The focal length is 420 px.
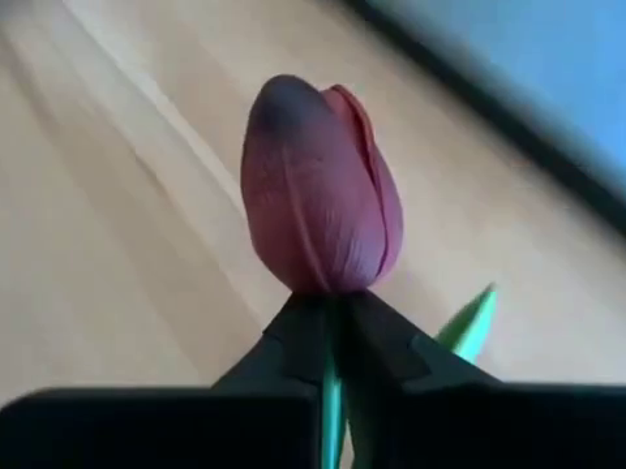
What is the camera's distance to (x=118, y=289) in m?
0.272

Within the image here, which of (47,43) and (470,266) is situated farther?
(47,43)

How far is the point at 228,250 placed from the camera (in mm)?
273

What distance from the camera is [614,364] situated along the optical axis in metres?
0.235

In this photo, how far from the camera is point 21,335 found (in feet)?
0.883

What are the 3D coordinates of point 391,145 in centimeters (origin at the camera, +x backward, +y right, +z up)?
(-28.3, 5.1, 5.9)

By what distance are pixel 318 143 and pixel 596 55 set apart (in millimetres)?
283

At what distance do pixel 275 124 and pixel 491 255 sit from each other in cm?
20.1

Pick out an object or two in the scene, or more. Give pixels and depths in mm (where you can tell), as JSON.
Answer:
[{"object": "red tulip", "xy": [320, 189], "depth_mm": 90}, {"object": "green leaf", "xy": [467, 323]}]

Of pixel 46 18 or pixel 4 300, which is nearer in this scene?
pixel 4 300

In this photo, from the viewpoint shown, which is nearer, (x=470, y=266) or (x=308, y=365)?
(x=308, y=365)

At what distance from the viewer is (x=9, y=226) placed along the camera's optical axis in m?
0.294

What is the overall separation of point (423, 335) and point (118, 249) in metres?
0.255

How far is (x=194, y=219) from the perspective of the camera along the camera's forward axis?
0.282 metres

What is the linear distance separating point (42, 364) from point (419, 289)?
245mm

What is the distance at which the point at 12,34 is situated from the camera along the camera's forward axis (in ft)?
1.150

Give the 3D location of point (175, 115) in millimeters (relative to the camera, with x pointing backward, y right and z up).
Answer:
(-308, -103, 89)

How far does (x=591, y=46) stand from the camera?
0.947 feet
